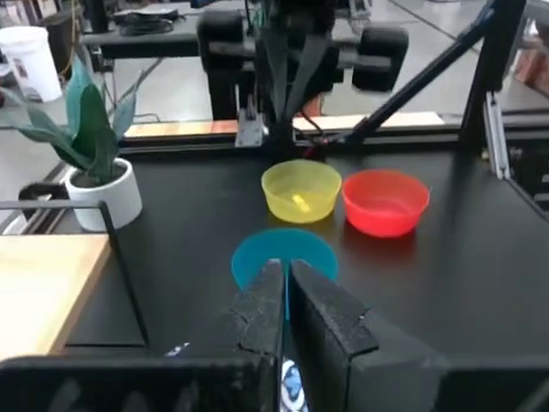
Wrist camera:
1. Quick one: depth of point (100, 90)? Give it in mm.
456
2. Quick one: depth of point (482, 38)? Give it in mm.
661
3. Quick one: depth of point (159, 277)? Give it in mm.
488
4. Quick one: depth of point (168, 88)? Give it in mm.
3318
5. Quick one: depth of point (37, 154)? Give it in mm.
2625
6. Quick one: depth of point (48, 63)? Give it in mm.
3433
